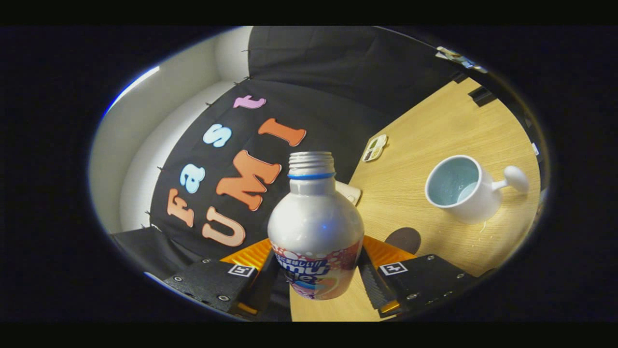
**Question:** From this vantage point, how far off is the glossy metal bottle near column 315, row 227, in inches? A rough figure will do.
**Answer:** 3 in

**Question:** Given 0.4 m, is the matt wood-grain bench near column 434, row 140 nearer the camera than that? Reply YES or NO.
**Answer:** YES

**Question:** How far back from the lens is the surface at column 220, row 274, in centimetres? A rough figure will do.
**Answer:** 6 cm

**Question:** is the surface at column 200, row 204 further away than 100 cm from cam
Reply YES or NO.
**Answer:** NO

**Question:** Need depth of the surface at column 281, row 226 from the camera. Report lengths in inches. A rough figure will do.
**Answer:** 4 in

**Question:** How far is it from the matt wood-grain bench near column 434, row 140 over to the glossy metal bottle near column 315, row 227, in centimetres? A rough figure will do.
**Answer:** 30 cm

